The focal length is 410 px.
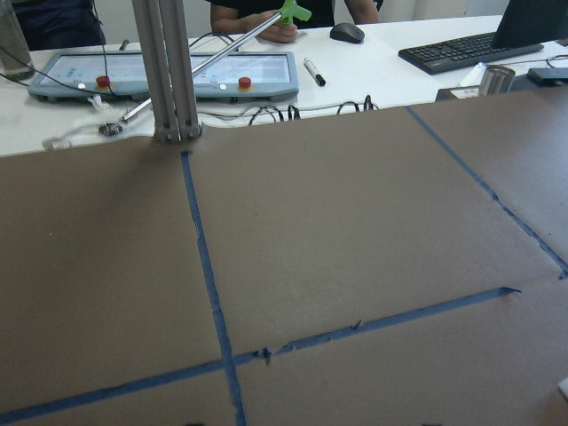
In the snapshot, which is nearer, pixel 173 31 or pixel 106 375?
pixel 106 375

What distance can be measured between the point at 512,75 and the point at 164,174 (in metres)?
0.701

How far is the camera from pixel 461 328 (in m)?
0.412

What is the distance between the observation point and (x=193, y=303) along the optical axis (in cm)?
42.5

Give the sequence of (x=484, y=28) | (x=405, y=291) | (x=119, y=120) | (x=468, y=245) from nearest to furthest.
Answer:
(x=405, y=291), (x=468, y=245), (x=119, y=120), (x=484, y=28)

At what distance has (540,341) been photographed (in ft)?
1.326

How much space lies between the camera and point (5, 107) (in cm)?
89.0

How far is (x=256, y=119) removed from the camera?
0.858 meters

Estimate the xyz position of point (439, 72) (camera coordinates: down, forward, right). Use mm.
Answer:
(-379, 1091, 411)

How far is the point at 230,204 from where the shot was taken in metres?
0.536

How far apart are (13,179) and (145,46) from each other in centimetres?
25.7

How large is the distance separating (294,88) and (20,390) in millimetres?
775

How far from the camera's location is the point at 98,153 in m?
0.608

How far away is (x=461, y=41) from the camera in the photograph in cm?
121.7

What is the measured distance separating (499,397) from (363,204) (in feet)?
0.873

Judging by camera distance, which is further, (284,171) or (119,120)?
(119,120)

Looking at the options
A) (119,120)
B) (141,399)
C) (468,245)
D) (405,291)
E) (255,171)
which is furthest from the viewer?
(119,120)

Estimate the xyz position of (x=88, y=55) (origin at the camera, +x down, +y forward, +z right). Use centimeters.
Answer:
(-40.3, 103.8, -49.4)

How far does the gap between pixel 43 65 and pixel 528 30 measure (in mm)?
1117

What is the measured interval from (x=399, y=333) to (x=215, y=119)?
24.68 inches

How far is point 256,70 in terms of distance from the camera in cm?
100.4

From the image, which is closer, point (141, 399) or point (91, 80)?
point (141, 399)

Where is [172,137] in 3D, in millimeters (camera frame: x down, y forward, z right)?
(-118, 622, -168)
